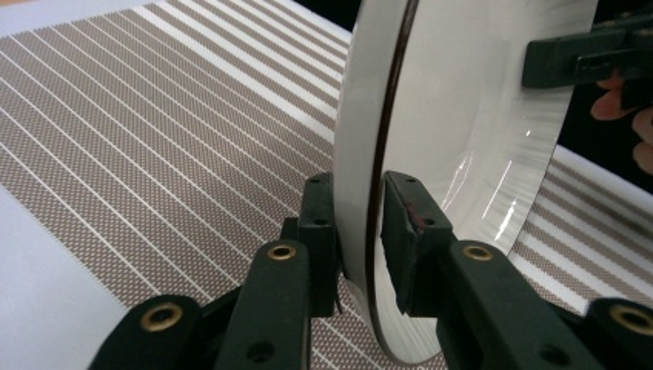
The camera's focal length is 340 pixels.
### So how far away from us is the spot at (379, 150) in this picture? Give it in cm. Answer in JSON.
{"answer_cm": 7.0}

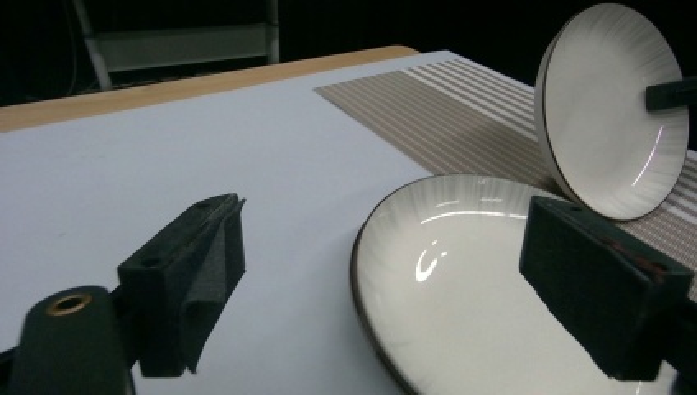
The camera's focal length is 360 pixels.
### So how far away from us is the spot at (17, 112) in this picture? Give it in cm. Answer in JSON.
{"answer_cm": 34.4}

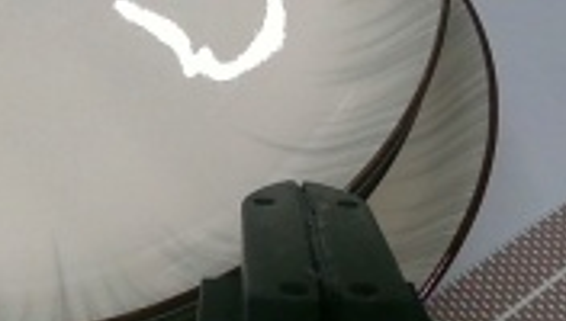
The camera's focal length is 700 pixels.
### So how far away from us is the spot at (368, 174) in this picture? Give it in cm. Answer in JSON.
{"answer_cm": 14.6}

